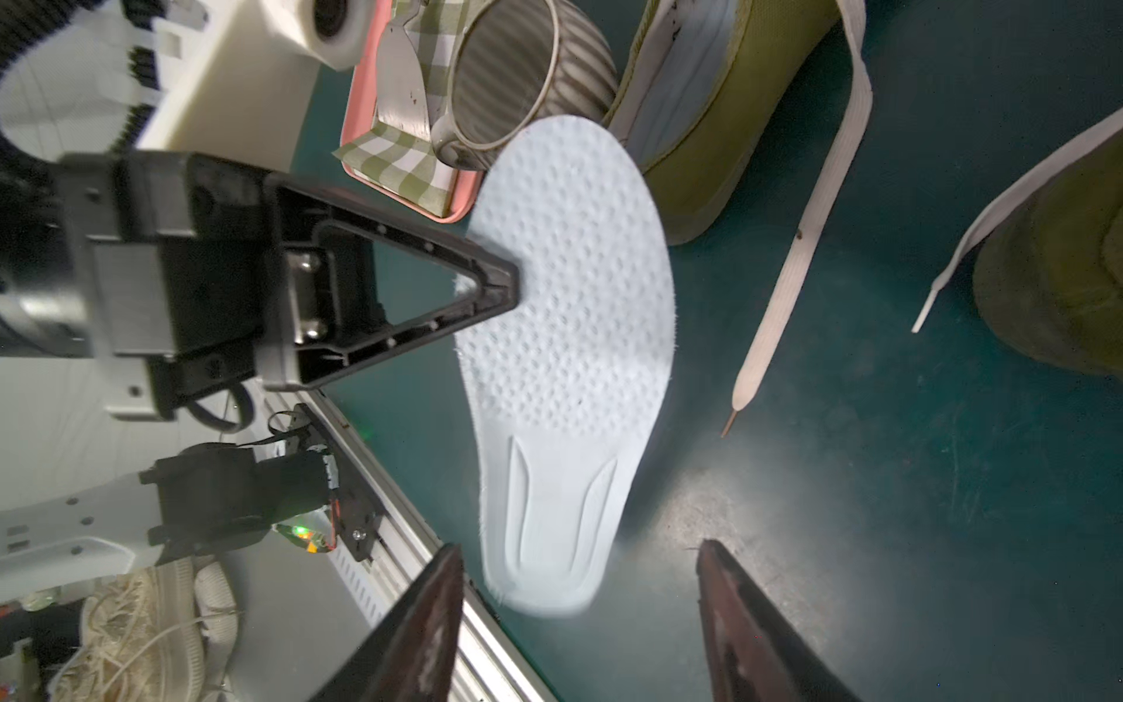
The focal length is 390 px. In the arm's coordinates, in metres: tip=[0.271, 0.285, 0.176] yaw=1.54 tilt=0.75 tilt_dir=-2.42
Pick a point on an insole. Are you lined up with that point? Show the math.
Insole: at (567, 364)
Where the gripper would land, going straight down: (718, 452)
Gap right in the picture ≈ -0.032 m
Gap up in the picture ≈ 0.047 m
Picture right, in the arm's axes = (cos(yaw), sin(yaw)) = (cos(1.54), sin(1.54)) = (0.031, 1.000)
Picture up, in the arm's axes = (-sin(yaw), cos(yaw)) = (-1.000, 0.031)
Move = gap right × picture right + gap up × picture up = -0.032 × (0.031, 1.000) + 0.047 × (-1.000, 0.031) = (-0.048, -0.031) m
New position = tip + move = (0.271, 0.285) + (-0.048, -0.031) = (0.223, 0.254) m
Length of the move = √((-0.048)² + (-0.031)²) = 0.057 m
Lined up (within 0.02 m)? 0.057 ≥ 0.02, so no
